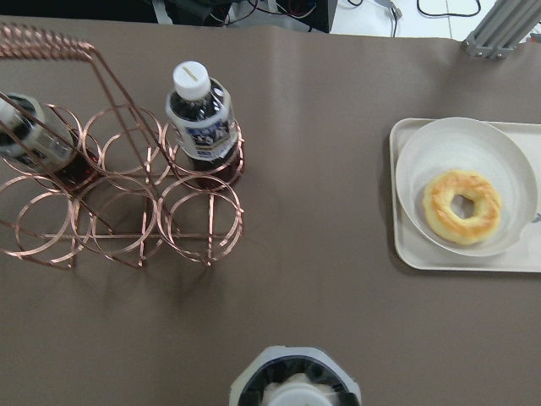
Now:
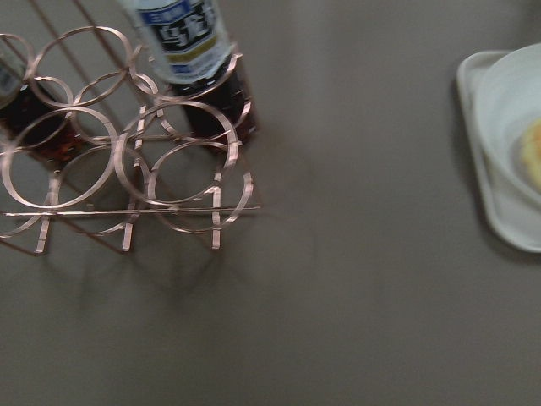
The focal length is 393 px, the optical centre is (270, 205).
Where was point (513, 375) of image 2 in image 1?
[476, 340]
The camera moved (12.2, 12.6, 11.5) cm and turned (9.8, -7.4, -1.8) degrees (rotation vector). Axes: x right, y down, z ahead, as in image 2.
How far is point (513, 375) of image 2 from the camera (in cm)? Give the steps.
Same point in image 1: (476, 340)
Lens distortion: small
With the camera's turn undone = (476, 340) rotated by (-9.8, 7.4, 1.8) degrees = (561, 445)
Disparity in y = 445 - 375 = 70 px
Pixels from centre = 445 - 205 = 240 px
Depth = (focal length × move down - pixels from centre × move ahead) / disparity = (393 × 12.6 - 240 × 11.5) / 70 = (4951.8 - 2760) / 70 = 2191.8 / 70 = 31.3 cm
